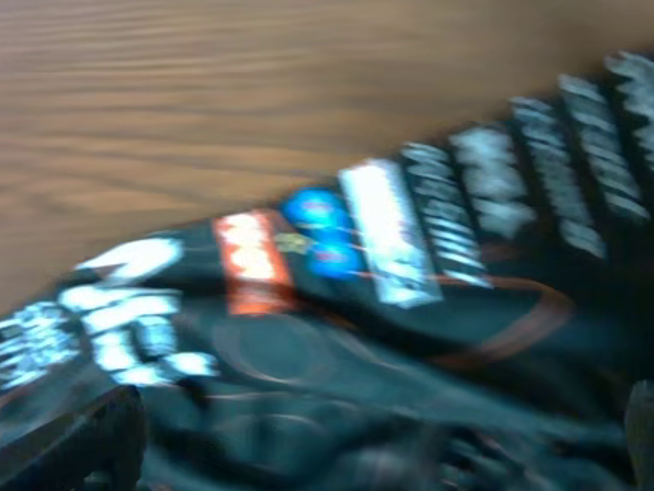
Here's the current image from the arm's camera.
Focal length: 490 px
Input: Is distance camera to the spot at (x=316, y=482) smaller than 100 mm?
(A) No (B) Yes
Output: A
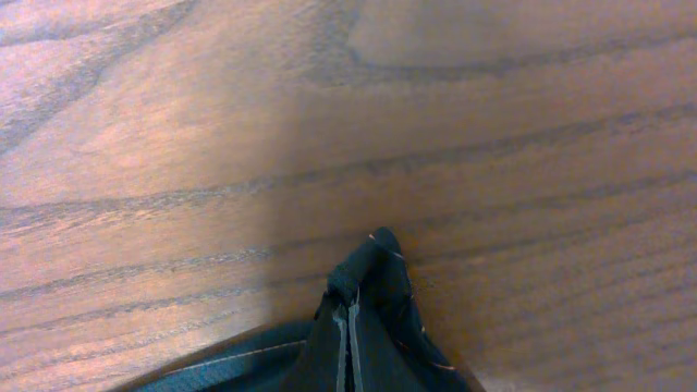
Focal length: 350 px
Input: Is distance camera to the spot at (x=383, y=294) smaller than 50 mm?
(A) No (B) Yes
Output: A
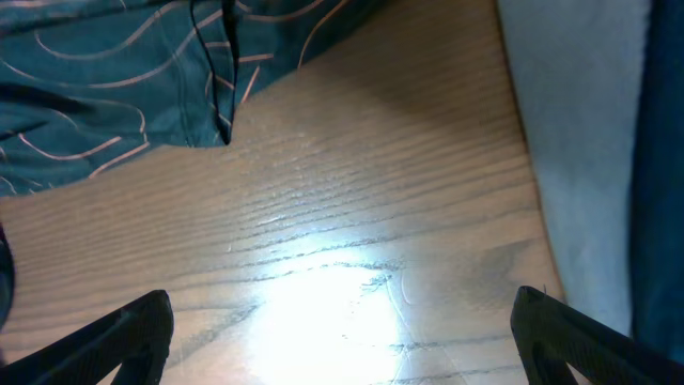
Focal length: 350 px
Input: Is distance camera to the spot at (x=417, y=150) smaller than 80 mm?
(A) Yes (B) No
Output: B
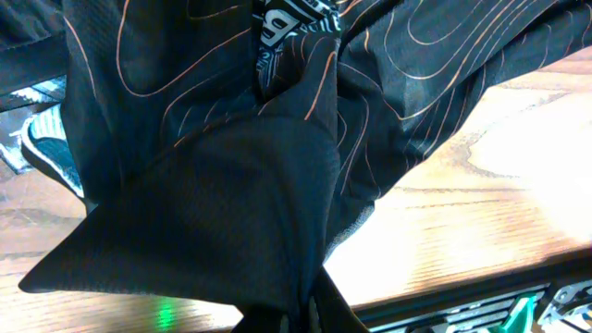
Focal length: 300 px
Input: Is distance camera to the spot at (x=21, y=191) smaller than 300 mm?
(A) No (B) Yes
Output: B
